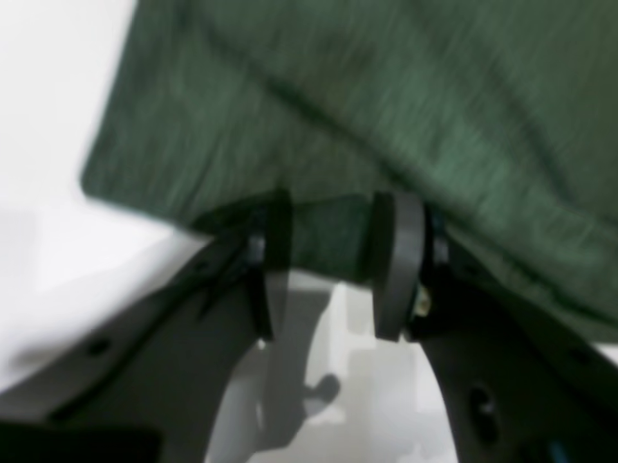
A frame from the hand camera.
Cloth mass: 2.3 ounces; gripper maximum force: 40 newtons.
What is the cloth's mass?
The cloth's mass is 2.3 ounces.
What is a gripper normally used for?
Grasping and holding objects
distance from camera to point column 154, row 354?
About 2.5 inches
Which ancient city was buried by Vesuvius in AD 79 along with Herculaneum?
Pompeii
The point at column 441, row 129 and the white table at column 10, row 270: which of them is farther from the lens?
The point at column 441, row 129
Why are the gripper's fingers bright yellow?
The gripper's fingers are not yellow; they are black or dark grey.
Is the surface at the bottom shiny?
Yes, the surface shows reflections.
